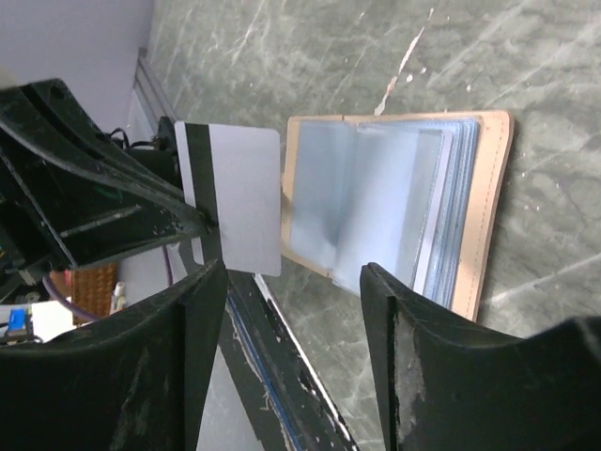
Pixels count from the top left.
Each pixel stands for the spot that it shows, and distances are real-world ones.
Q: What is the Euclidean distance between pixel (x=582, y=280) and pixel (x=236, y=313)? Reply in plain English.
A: 28.6 centimetres
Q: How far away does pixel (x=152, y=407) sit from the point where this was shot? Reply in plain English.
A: 7.8 centimetres, roughly.
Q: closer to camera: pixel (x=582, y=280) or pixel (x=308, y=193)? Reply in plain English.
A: It looks like pixel (x=582, y=280) is nearer.
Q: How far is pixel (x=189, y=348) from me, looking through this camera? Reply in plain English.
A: Around 10.0 centimetres.
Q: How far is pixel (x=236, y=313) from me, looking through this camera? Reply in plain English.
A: About 35.6 centimetres from the camera.
